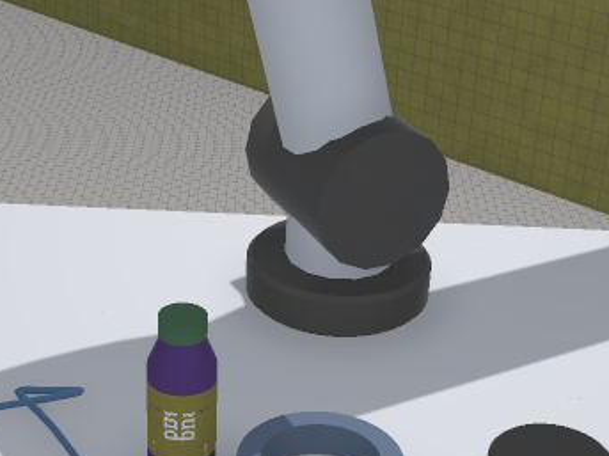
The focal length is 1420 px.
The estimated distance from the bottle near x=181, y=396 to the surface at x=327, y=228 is 7.9 inches.
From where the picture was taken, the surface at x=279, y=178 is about 41.1 inches away.
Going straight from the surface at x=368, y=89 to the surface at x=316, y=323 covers 7.0 inches.
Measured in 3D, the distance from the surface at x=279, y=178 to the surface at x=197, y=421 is 9.3 inches.
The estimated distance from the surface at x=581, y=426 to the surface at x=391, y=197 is 8.3 inches.
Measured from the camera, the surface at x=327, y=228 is 39.6 inches away.
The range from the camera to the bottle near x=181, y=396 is 33.8 inches.
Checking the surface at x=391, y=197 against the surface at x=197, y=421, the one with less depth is the surface at x=197, y=421.
